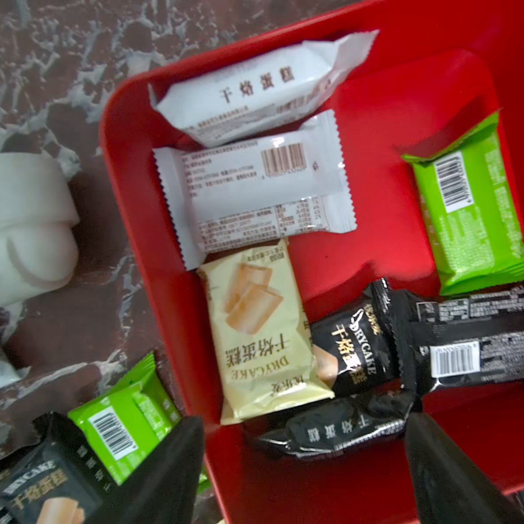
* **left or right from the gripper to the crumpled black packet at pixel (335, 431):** right
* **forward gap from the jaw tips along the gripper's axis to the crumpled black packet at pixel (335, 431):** 0.025 metres
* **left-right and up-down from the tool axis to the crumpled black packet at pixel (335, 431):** right by 0.015 metres, down by 0.039 metres
